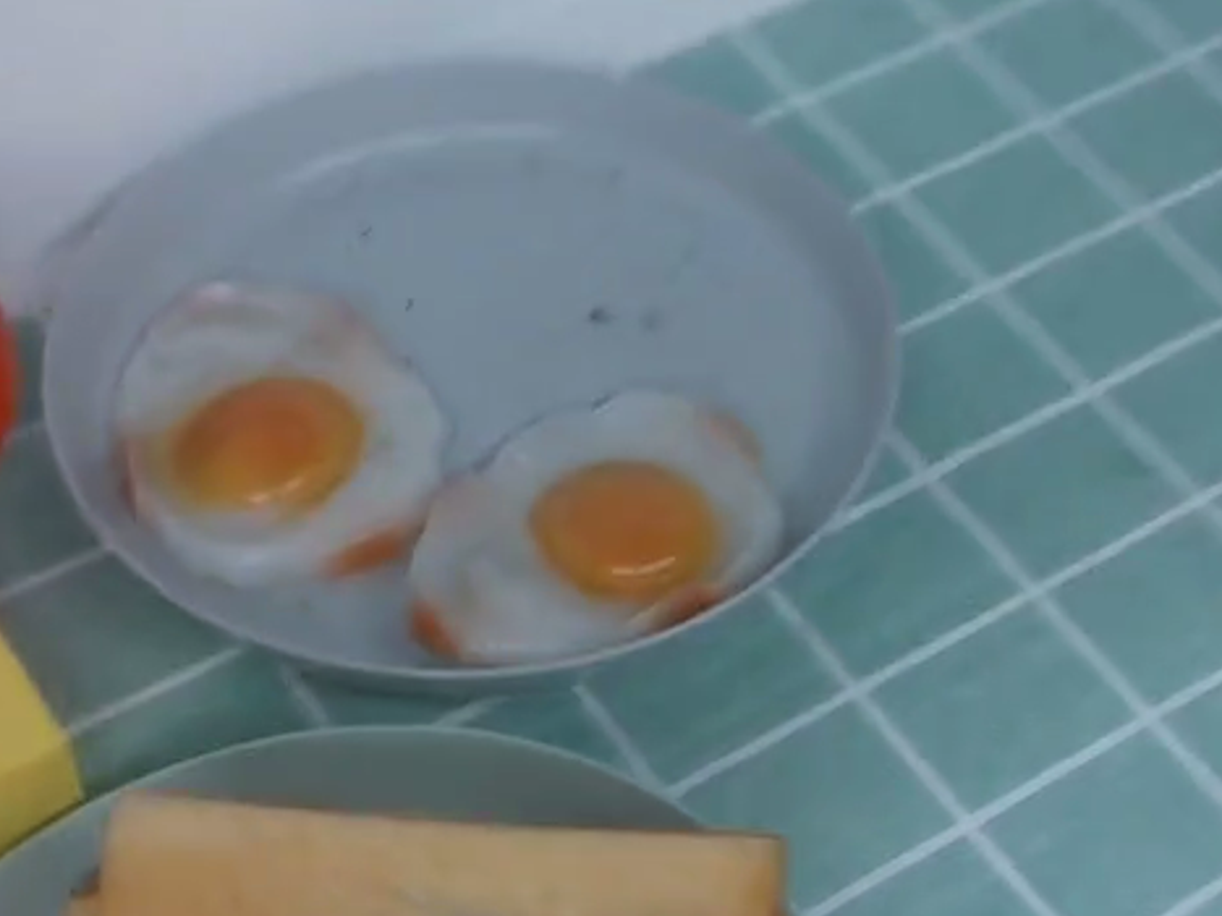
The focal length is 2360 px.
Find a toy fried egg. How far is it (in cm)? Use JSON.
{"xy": [597, 535], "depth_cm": 50.9}
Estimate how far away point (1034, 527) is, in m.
0.535
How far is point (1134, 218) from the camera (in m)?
0.606
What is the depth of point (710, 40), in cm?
64.6
